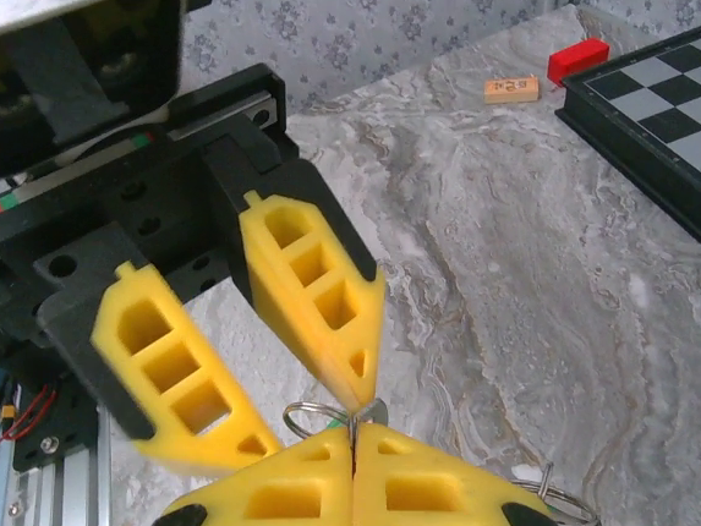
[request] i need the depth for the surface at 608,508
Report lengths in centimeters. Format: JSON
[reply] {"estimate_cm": 29.4}
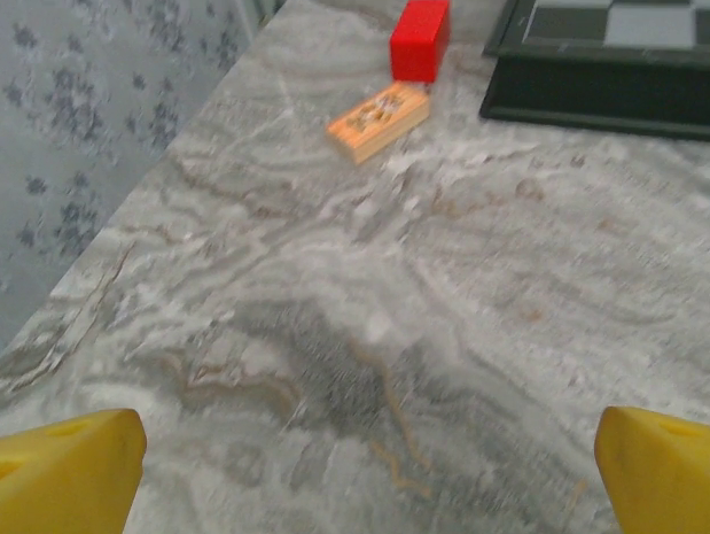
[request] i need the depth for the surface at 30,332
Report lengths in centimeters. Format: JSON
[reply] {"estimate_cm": 23.0}
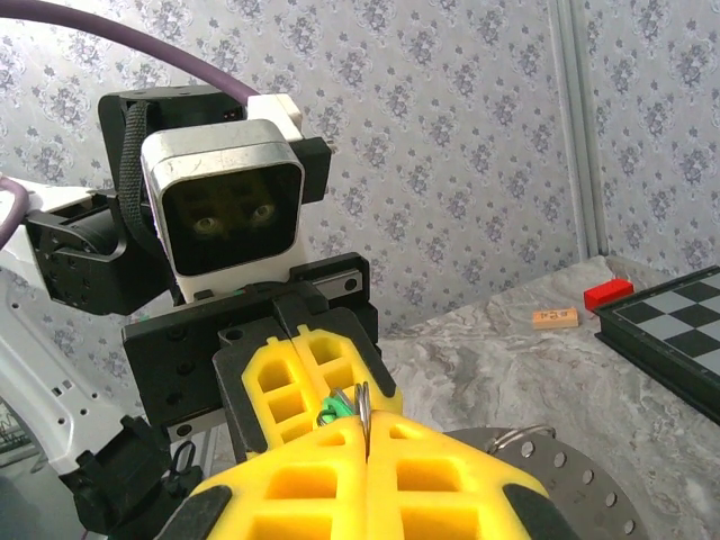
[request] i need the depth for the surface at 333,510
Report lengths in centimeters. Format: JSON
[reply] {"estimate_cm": 5.8}
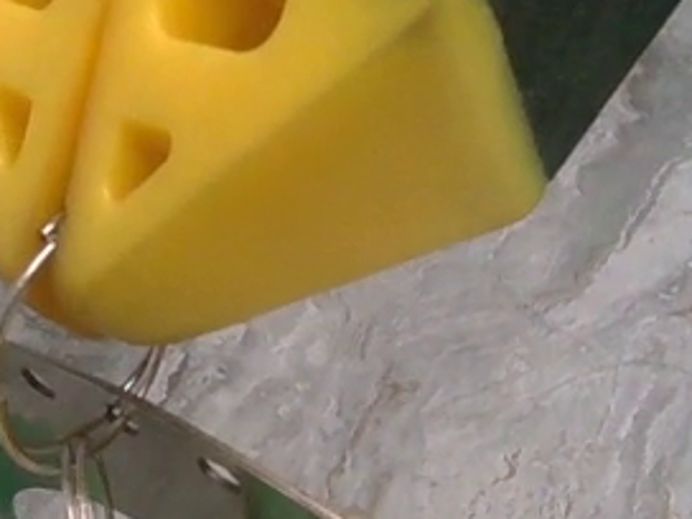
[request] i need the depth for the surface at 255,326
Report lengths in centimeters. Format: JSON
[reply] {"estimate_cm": 38.5}
